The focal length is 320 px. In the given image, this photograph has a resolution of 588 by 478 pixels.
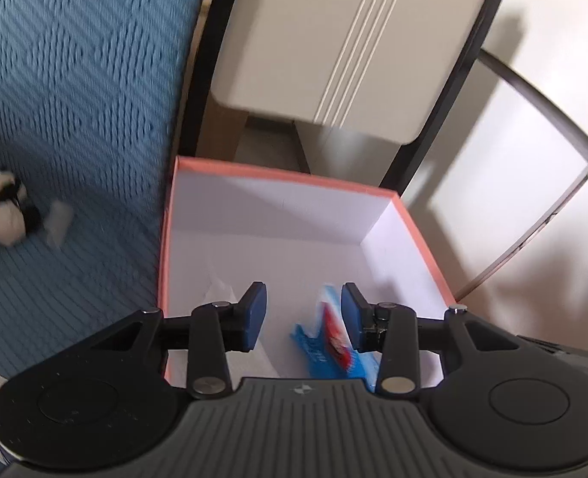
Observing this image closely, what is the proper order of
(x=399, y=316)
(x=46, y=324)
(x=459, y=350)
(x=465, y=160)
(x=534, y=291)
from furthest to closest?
(x=465, y=160) → (x=534, y=291) → (x=46, y=324) → (x=399, y=316) → (x=459, y=350)

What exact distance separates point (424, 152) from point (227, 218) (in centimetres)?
29.8

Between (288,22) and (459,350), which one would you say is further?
(288,22)

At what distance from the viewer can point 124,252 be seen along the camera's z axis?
1.185 feet

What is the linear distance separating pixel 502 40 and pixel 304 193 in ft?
1.530

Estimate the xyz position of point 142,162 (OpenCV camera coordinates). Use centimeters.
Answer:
(-17.8, -8.6, 33.6)

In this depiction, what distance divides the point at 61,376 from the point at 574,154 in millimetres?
505

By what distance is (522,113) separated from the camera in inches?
14.68

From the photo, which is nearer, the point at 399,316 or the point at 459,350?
the point at 459,350

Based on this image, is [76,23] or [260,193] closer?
[76,23]

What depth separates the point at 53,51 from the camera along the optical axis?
217 millimetres

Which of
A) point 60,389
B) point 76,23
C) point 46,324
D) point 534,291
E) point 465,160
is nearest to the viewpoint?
point 60,389

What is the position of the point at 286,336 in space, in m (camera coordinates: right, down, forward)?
(-0.010, 0.117, 0.375)

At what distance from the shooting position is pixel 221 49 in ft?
0.904

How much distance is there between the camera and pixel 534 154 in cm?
35.7

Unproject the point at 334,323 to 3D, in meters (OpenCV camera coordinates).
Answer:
(0.043, 0.093, 0.339)

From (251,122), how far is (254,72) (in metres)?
1.022

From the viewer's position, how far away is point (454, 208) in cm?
51.2

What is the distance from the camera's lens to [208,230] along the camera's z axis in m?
0.425

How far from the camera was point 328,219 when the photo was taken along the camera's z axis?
1.507ft

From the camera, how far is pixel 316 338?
366 mm

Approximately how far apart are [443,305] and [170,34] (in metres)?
0.414

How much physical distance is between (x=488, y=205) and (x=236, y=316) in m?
0.474
